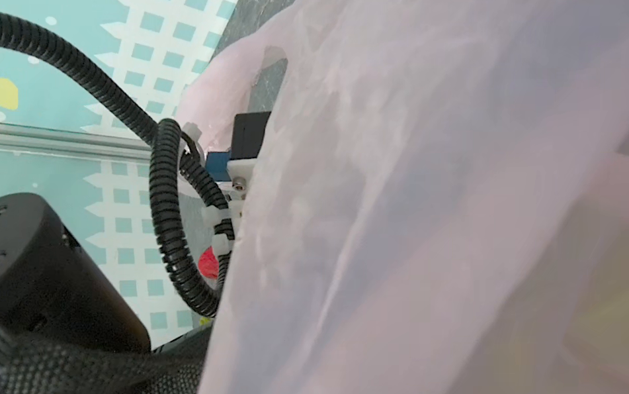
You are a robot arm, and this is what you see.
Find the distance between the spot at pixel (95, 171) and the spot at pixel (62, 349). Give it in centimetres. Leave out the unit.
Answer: 84.3
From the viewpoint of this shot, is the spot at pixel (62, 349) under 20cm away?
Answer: Yep
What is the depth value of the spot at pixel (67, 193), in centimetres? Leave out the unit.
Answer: 81.1
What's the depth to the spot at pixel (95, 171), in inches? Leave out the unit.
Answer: 33.9
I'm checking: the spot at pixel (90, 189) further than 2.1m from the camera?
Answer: Nope
